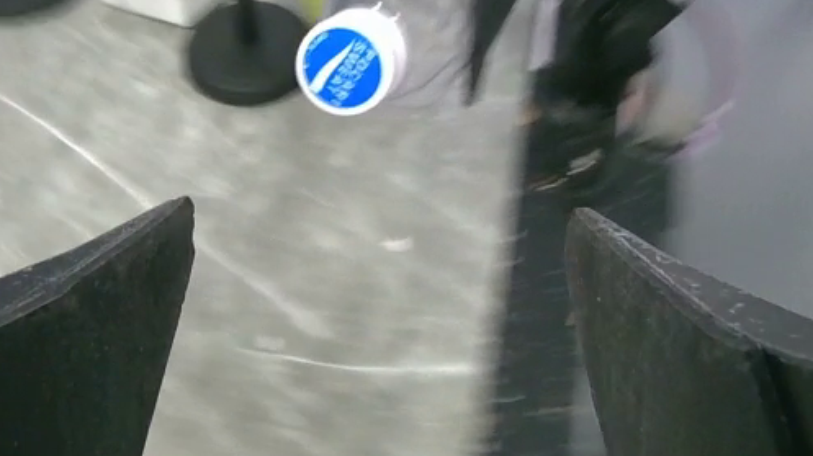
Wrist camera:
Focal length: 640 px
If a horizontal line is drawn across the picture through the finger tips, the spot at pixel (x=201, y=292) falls below it.
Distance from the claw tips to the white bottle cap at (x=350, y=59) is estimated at 0.055 m.
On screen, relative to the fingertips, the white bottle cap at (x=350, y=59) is higher.
